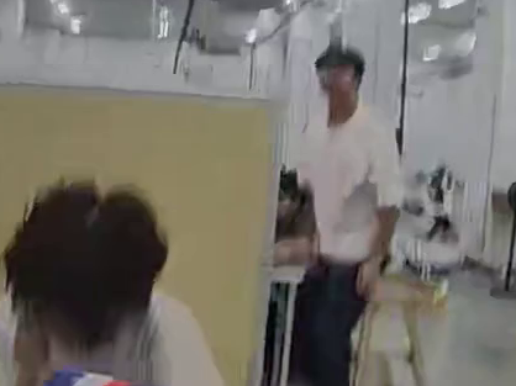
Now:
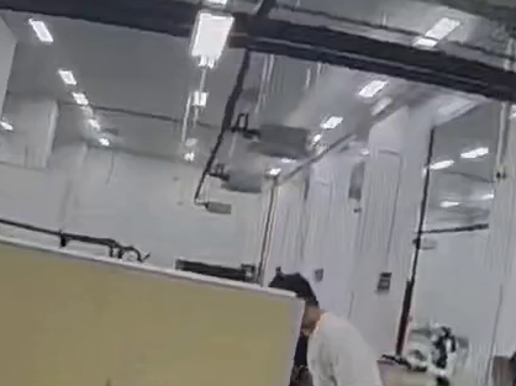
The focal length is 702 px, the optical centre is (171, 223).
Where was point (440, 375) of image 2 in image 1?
[438, 214]
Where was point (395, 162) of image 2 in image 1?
[372, 11]
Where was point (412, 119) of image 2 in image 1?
out of view
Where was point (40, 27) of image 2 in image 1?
out of view
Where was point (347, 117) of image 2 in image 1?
out of view
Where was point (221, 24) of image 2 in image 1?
out of view
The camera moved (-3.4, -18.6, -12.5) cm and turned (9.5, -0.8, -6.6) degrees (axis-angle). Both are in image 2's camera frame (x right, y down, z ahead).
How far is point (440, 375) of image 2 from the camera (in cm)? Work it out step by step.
In image 1: (438, 214)
Lens distortion: too large to triangulate
Estimated depth: about 705.1 cm
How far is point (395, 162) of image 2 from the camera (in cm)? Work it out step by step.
In image 1: (372, 11)
Lens distortion: too large to triangulate
Estimated depth: about 719.1 cm
